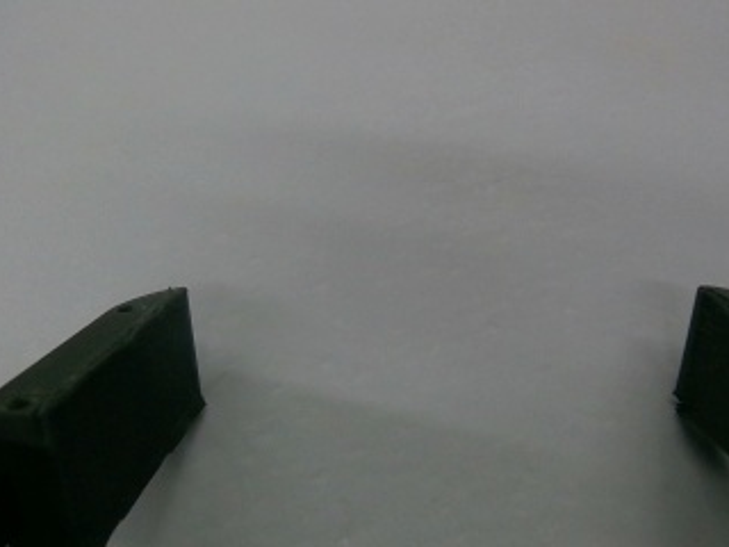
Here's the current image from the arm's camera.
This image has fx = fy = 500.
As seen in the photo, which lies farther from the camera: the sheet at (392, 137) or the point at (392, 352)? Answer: The sheet at (392, 137)
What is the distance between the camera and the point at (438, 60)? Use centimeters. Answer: 13.6 cm
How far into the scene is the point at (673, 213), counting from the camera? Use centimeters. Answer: 10.9 cm
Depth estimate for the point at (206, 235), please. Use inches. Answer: 4.6 in
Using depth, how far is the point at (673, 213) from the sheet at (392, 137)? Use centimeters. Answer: 6.9 cm
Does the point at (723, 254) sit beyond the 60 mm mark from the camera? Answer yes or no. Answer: Yes
